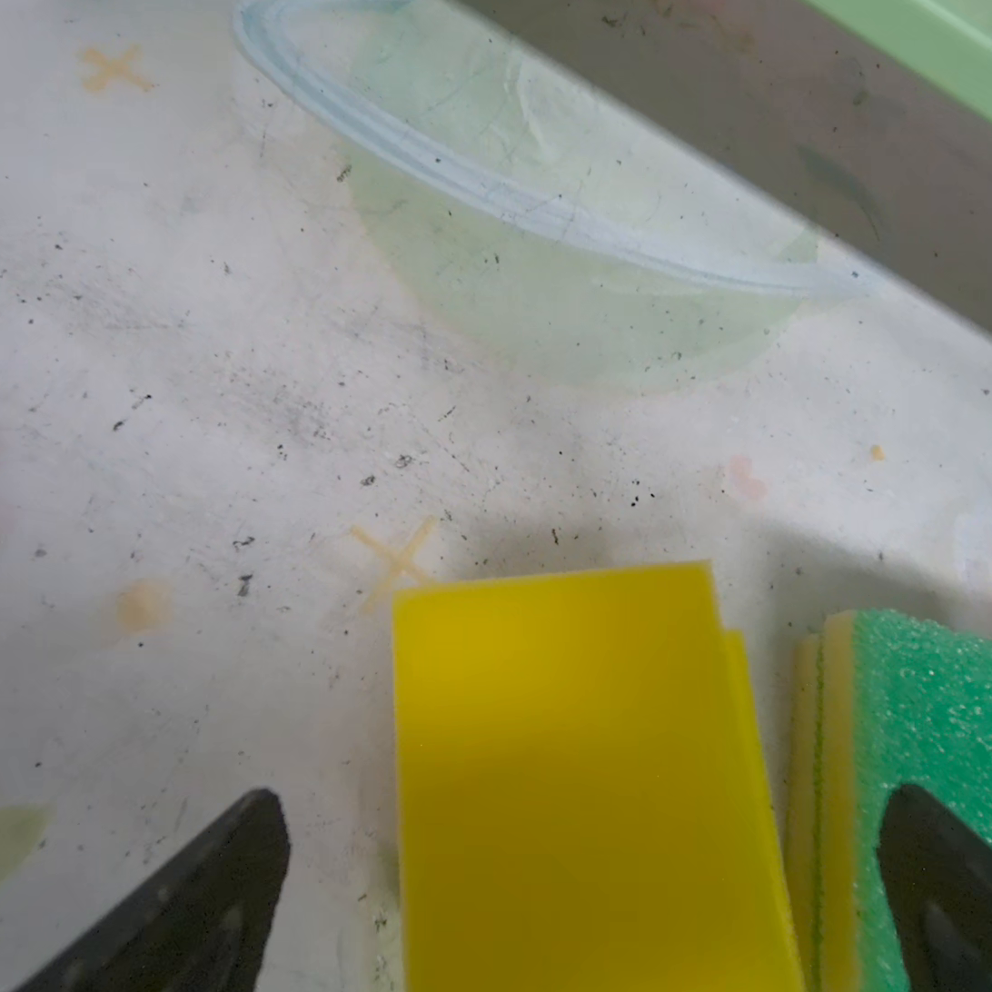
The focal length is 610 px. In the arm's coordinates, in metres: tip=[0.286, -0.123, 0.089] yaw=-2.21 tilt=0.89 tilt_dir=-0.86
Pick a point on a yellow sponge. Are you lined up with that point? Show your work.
Yellow sponge: at (588, 840)
Going straight down, the gripper lands at: (541, 815)
Offset right in the image ≈ 0.010 m
Offset up in the image ≈ -0.005 m
Image right, in the arm's axes = (cos(yaw), sin(yaw)) = (cos(-2.21), sin(-2.21)) = (-0.597, -0.803)
Image up, in the arm's axes = (-sin(yaw), cos(yaw)) = (0.803, -0.597)
Move = offset right × image right + offset up × image up = 0.010 × (-0.597, -0.803) + (-0.005) × (0.803, -0.597) = (-0.010, -0.005) m
Goal = tip + move = (0.286, -0.123) + (-0.010, -0.005) = (0.276, -0.128) m
Distance to move = √((-0.010)² + (-0.005)²) = 0.011 m
Lined up (within 0.02 m)? 0.011 < 0.02, so yes
